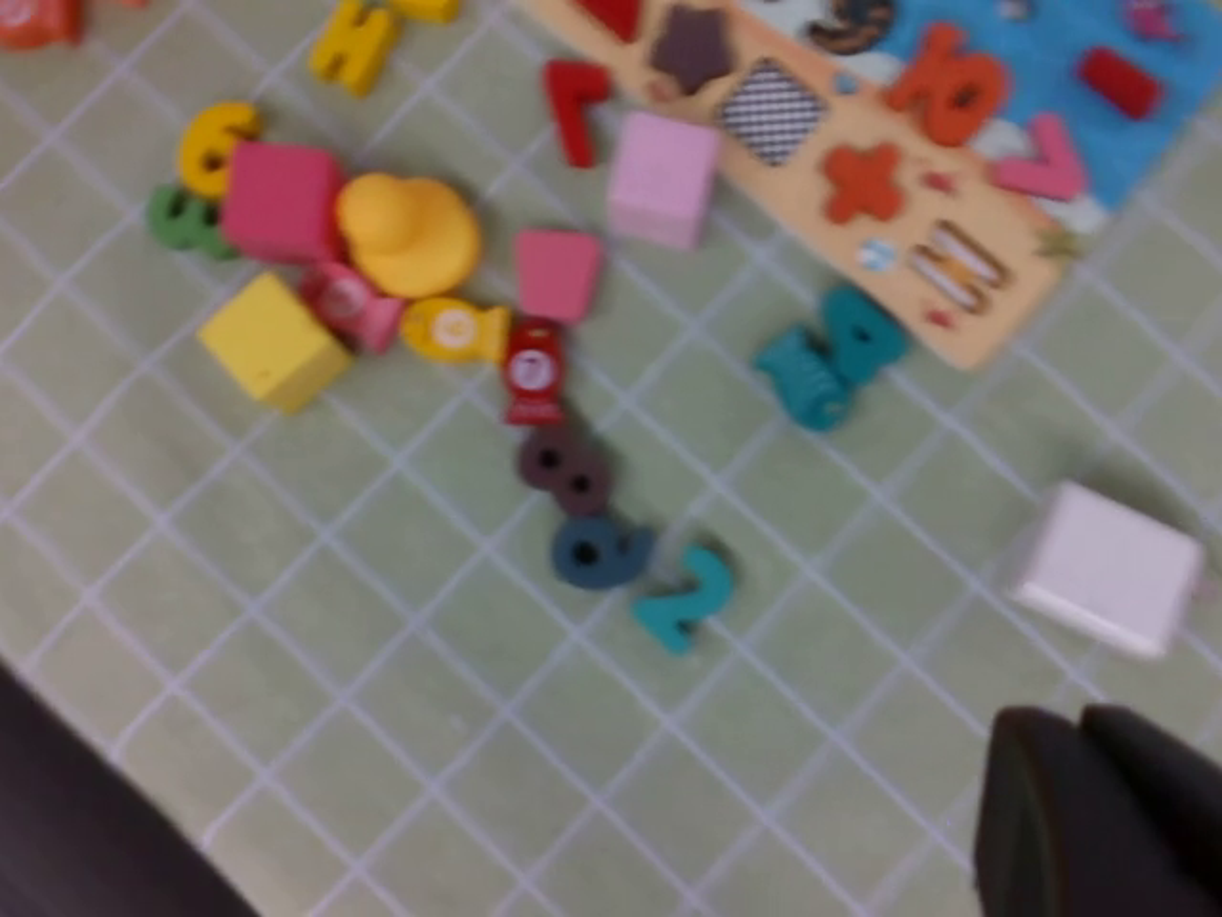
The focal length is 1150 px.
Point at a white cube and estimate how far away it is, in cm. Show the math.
Location: (1108, 568)
Opposite edges: (1079, 630), (1135, 511)
Apparent size = √((1135 − 1079)² + (630 − 511)²) = 132 px
Real size ≈ 4.9 cm
Distance = focal length × real size / apparent size = 1150 × 4.9 / 132 = 42.7 cm
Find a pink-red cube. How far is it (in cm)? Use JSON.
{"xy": [281, 201], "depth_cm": 43.1}
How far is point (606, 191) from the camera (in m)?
0.469
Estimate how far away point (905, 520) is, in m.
0.452
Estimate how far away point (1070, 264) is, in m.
0.465
